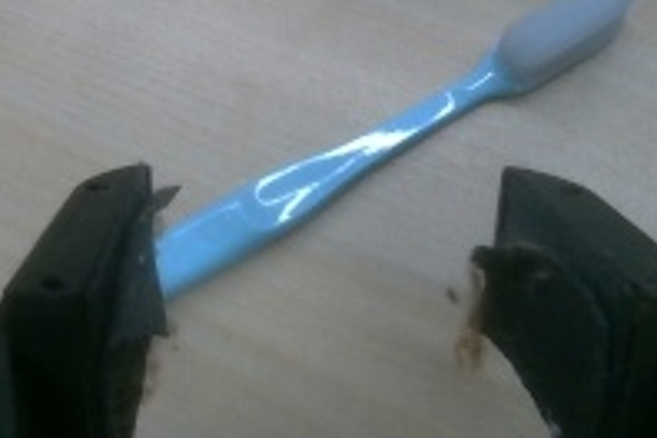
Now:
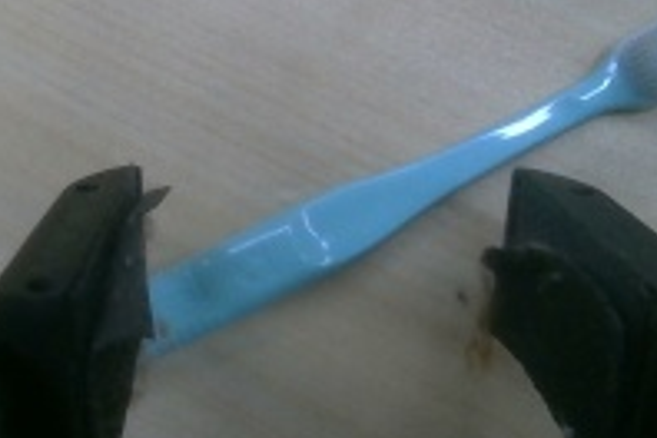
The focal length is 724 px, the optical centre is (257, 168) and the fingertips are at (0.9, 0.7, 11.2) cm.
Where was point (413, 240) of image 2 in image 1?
[343, 209]
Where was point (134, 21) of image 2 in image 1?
[121, 58]
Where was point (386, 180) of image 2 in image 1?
[317, 163]
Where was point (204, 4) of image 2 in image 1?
[174, 42]
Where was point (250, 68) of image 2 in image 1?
[211, 86]
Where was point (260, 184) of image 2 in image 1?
[219, 174]
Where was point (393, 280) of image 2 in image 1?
[330, 243]
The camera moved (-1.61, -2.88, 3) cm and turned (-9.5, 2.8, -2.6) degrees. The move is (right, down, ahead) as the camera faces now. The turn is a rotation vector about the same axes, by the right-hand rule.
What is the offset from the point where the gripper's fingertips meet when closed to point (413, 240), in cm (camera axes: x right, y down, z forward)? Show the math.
In image 1: (343, 209)
Lens distortion: small
Without the rotation = (343, 209) rotated by (9.5, -2.8, 2.6) degrees = (308, 92)
Parallax in y = 92 − 240 = -148 px
Pixels from centre = 92 − 168 = -76 px
Depth = (focal length × move down − pixels from centre × move ahead) / parallax = (724 × (-2.88) − (-76) × 3) / (-148) = (-2085.12 − (-228)) / (-148) = -1857.12 / (-148) = 12.5 cm
Right of the camera = (x − centre x) × depth / focal length = (413 − 257) × 12.5 / 724 = 2.7 cm
Down from the camera = (y − centre y) × depth / focal length = (240 − 168) × 12.5 / 724 = 1.2 cm
From the fingertips = (right, down, depth) − fingertips = (2.7, 1.2, 12.5) − (0.9, 0.7, 11.2) = (1.8, 0.5, 1.3) cm
If I closed now, would that point be between the fingertips? maybe
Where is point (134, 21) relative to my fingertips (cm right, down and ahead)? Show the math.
In image 1: (121, 58)
Lens distortion: small
Without the rotation = (121, 58) rotated by (9.5, -2.8, 2.6) degrees = (86, -78)
Parallax in y = -78 − 21 = -99 px
Pixels from centre = -78 − 168 = -246 px
Depth = (focal length × move down − pixels from centre × move ahead) / parallax = (724 × (-2.88) − (-246) × 3) / (-99) = (-2085.12 − (-738)) / (-99) = -1347.12 / (-99) = 13.6 cm
Right of the camera = (x − centre x) × depth / focal length = (134 − 257) × 13.6 / 724 = -2.3 cm
Down from the camera = (y − centre y) × depth / focal length = (21 − 168) × 13.6 / 724 = -2.8 cm
From the fingertips = (right, down, depth) − fingertips = (-2.3, -2.8, 13.6) − (0.9, 0.7, 11.2) = (-3.2, -3.5, 2.4) cm
If I closed now, would that point be between the fingertips? no
